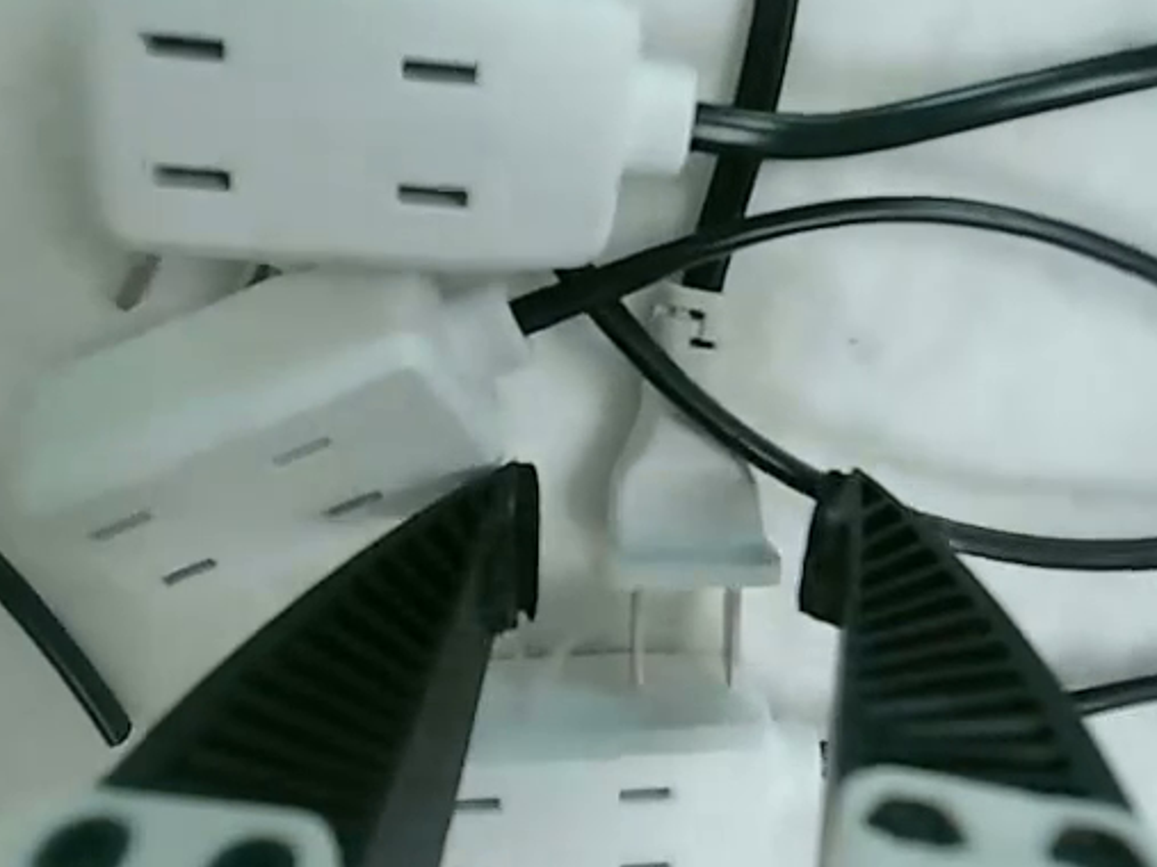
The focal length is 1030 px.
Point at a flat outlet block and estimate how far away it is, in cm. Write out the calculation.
Location: (368, 101)
Opposite edges: (88, 72), (690, 129)
Size in pixels = √((690 − 88)² + (129 − 72)²) = 605 px
Actual size ≈ 5.6 cm
Depth = focal length × actual size / size in pixels = 1030 × 5.6 / 605 = 9.5 cm
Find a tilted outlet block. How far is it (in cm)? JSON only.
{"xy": [268, 411], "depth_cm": 10.7}
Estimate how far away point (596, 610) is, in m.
0.146
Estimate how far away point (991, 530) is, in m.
0.133
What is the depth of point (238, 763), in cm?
8.4
